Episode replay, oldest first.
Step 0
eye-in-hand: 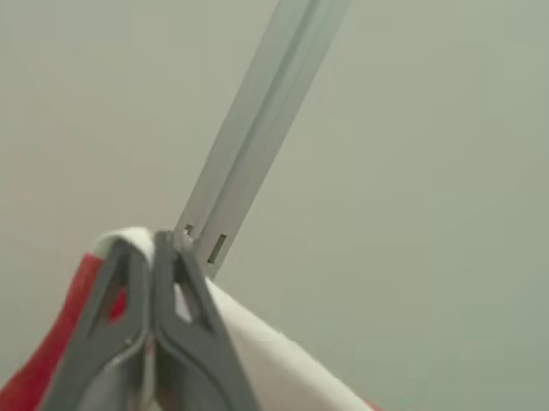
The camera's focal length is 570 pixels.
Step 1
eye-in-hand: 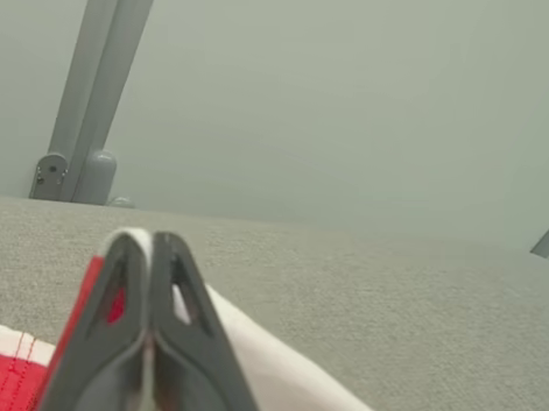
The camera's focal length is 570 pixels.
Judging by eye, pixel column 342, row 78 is 0.78m from the camera.
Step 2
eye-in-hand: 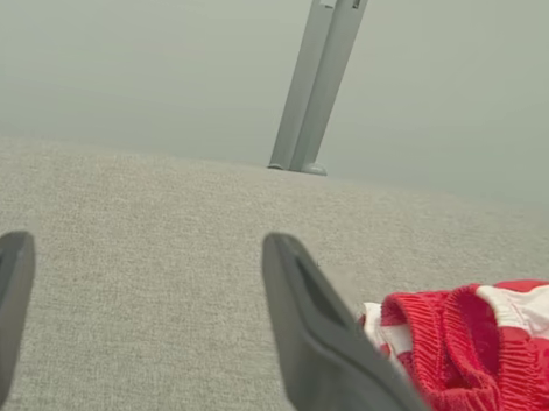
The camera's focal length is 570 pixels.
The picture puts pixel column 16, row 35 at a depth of 0.70m.
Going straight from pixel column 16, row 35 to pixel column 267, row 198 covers 0.47m.
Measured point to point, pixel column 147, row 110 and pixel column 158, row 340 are 0.56m apart.
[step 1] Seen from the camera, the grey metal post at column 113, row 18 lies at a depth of 0.58m.
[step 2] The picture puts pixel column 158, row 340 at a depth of 0.27m.
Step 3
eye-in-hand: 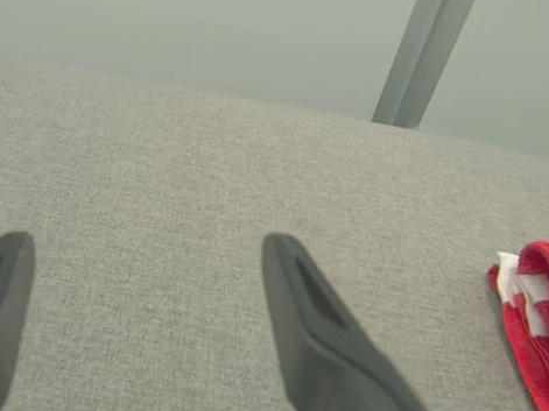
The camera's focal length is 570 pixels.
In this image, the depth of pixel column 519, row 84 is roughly 0.86m.
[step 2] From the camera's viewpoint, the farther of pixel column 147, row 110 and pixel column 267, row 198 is pixel column 147, row 110.
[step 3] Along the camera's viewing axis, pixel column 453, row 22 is 0.81m out.
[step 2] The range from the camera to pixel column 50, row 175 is 0.40m.
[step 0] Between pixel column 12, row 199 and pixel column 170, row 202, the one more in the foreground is pixel column 12, row 199.
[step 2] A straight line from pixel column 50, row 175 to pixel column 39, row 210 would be 0.06m long.
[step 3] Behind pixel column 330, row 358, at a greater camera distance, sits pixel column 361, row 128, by 0.41m.
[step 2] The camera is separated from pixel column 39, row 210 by 0.35m.
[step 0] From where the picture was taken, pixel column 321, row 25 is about 0.59m away.
